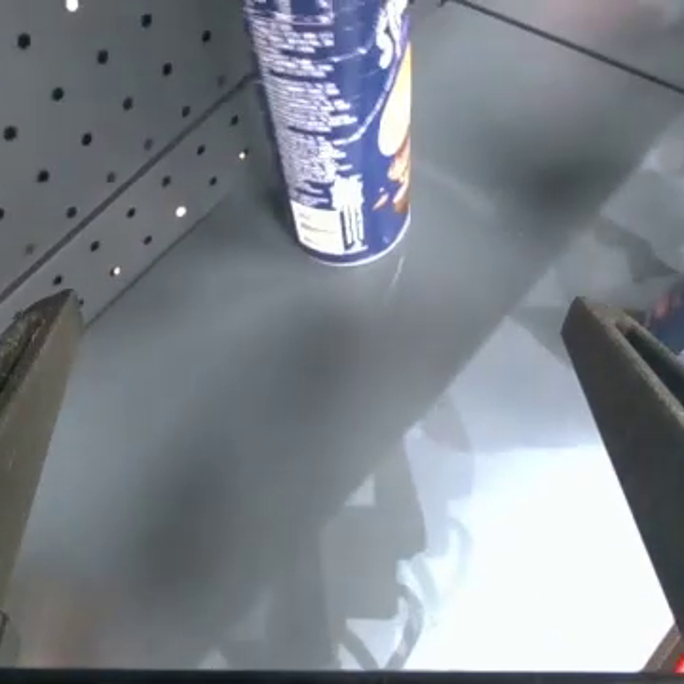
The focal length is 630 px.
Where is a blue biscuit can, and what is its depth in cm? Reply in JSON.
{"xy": [331, 44], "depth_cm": 20.4}
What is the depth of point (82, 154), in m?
0.27
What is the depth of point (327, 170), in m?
0.25
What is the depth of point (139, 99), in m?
0.28
